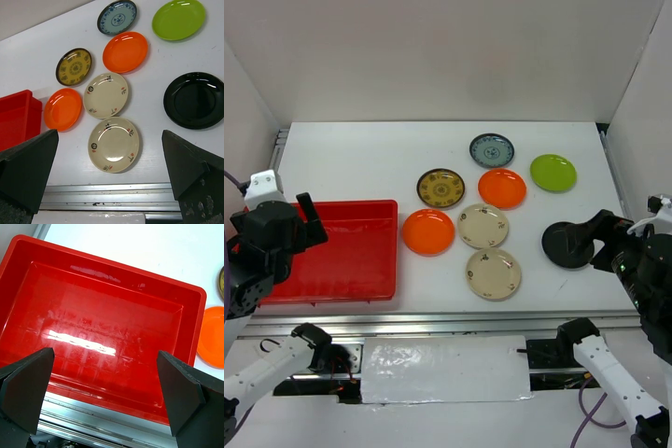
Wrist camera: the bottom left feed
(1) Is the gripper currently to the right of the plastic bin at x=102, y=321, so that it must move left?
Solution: Yes
